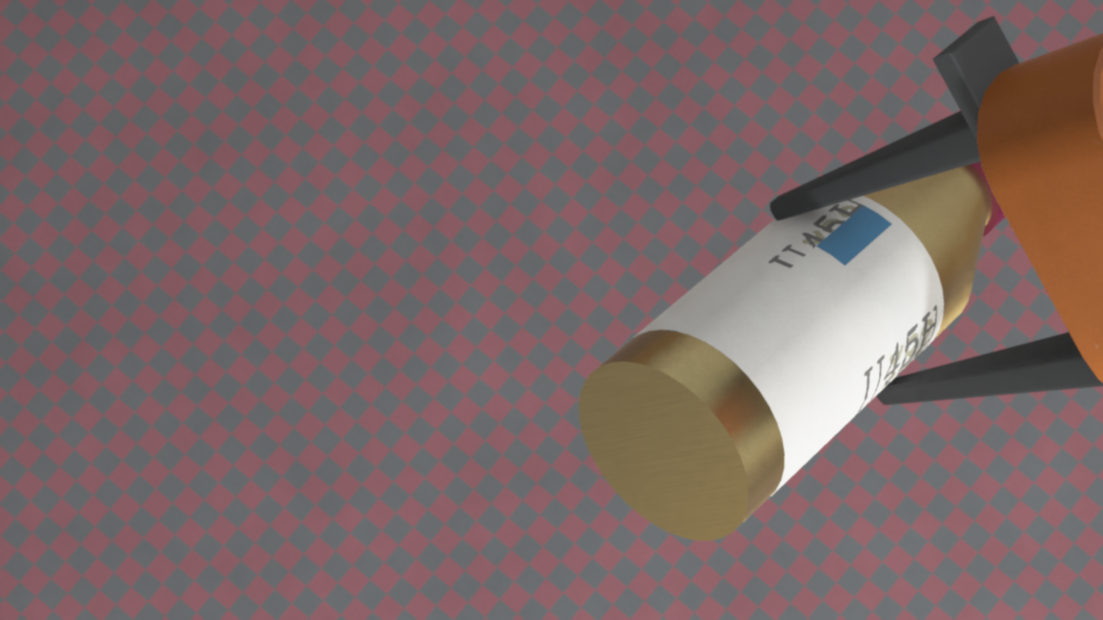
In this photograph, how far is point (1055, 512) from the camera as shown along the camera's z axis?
2.955ft

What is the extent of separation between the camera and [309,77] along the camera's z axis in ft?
3.066

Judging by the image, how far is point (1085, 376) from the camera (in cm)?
53.9

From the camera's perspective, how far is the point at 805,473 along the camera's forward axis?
2.970ft

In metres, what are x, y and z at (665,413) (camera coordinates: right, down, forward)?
(0.027, 0.025, 0.542)

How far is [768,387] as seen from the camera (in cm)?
54.1

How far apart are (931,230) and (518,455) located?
35.1cm

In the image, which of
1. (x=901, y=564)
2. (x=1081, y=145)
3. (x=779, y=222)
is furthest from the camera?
(x=901, y=564)

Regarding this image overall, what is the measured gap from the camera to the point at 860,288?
566mm

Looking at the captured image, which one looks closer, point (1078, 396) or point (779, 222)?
point (779, 222)

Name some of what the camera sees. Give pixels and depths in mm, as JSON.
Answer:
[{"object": "bottle", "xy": [782, 350], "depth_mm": 547}]

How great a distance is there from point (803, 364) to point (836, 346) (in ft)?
0.041

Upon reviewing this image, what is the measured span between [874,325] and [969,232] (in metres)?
0.049

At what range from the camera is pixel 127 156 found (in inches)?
36.67

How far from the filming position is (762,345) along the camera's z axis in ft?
1.789

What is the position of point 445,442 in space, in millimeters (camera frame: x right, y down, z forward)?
(-42, 53, 911)

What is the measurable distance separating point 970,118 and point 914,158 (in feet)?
0.080

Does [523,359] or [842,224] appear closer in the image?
[842,224]
